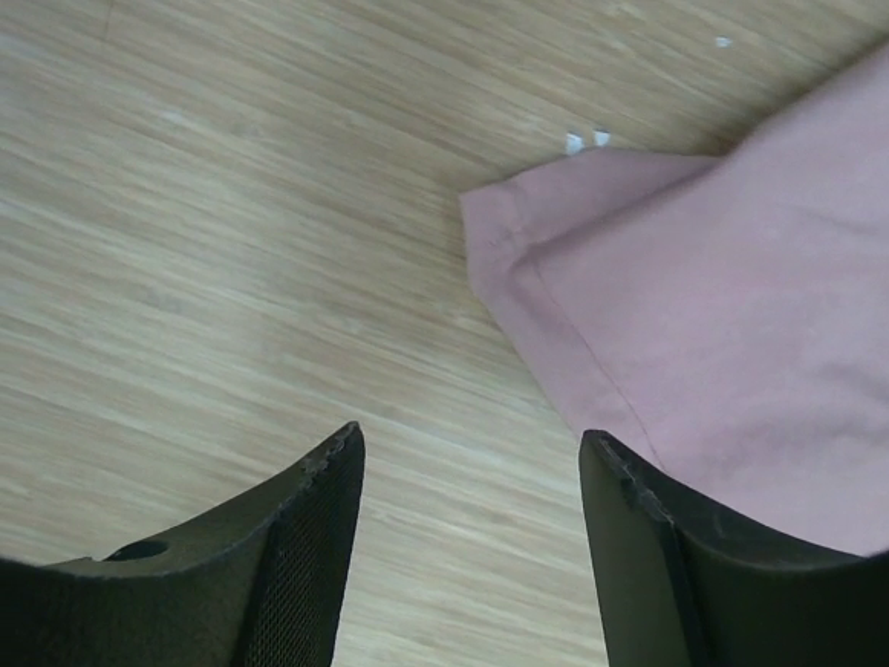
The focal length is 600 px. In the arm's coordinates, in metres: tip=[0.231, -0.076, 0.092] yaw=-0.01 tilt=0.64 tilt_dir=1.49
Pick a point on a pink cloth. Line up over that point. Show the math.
Pink cloth: pixel (758, 314)
Where the gripper would land: (466, 365)
Offset right in the image ≈ 0.113 m
Offset up in the image ≈ 0.020 m
Image right, in the arm's axes = (cos(yaw), sin(yaw)) = (cos(-0.01), sin(-0.01)) = (1.000, -0.010)
Image up, in the arm's axes = (-sin(yaw), cos(yaw)) = (0.010, 1.000)
Move = offset right · image right + offset up · image up = 0.113 · (1.000, -0.010) + 0.020 · (0.010, 1.000) = (0.113, 0.019) m
Goal = tip + move = (0.231, -0.076) + (0.113, 0.019) = (0.344, -0.057) m
Length of the move = √(0.113² + 0.019²) = 0.115 m
Already lined up (within 0.02 m)? 0.115 ≥ 0.02, so no
